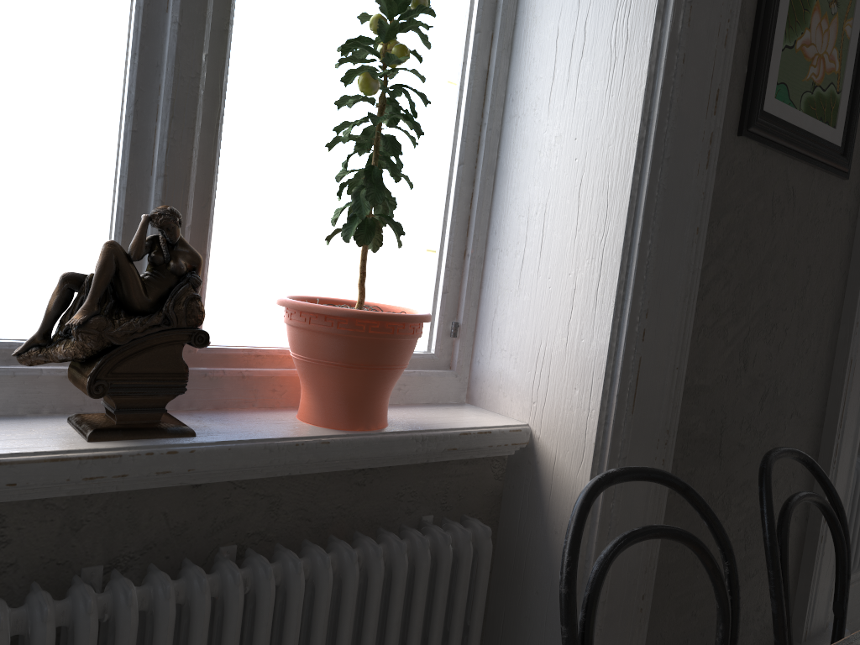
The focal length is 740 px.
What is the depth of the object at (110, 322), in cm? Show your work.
Edges: (159, 206), (158, 437)
Real span ≈ 32.6 cm
Span in pixels = √((159 - 158)² + (437 - 206)²) = 231 px
Depth = focal length × real span / span in pixels = 740 × 32.6 / 231 = 104.4 cm
